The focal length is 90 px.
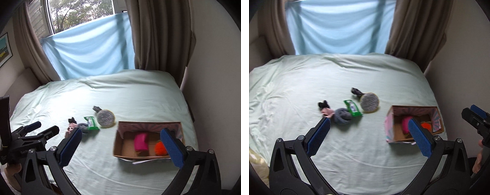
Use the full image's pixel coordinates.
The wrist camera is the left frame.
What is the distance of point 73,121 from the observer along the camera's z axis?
0.55 metres

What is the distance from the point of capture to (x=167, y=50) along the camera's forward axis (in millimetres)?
680

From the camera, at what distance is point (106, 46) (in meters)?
0.87

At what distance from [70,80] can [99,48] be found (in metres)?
0.50

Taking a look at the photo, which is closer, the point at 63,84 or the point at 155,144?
the point at 155,144

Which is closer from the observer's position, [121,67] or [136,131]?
[136,131]

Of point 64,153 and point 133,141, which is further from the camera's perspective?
point 133,141

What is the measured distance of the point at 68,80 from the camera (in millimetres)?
953

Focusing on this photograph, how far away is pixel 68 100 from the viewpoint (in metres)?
0.73

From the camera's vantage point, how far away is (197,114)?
57.6 centimetres

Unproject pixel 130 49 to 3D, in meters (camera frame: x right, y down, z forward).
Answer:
(0.106, -0.577, 0.882)

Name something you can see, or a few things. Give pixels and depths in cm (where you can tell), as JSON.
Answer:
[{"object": "wall", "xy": [213, 75]}, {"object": "box", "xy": [119, 139], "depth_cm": 40.6}, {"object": "blue cloth", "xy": [90, 54], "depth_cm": 94.5}, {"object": "orange pom-pom", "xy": [160, 148], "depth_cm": 34.5}]

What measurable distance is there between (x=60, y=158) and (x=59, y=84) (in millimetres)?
1167

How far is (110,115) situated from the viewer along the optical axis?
520 millimetres

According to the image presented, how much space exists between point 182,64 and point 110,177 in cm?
104.1

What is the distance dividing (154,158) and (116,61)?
3.331 ft

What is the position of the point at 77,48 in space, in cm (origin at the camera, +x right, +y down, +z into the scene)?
(-51.7, -64.2, 88.3)

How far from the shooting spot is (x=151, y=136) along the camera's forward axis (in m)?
0.44
